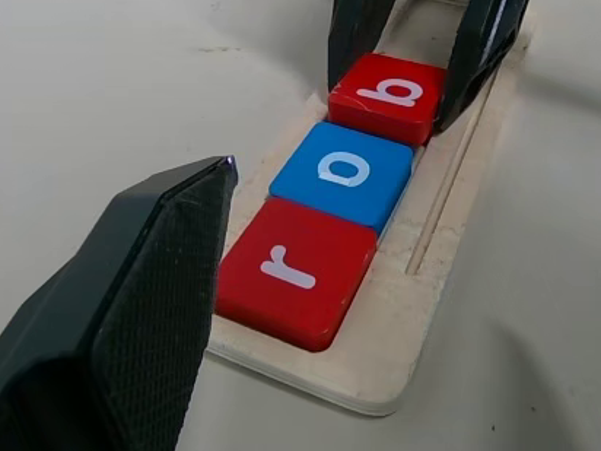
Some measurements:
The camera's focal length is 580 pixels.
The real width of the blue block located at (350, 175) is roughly 3 centimetres.
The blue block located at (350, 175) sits 14 centimetres from the camera.
